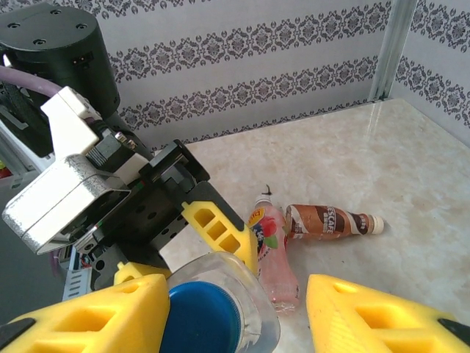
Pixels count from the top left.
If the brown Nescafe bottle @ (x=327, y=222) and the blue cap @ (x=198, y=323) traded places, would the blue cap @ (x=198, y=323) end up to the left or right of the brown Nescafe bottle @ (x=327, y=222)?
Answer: right
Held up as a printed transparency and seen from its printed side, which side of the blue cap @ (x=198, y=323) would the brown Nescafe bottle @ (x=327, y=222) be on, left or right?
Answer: right
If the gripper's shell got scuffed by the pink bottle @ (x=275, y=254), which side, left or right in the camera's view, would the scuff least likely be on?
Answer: left
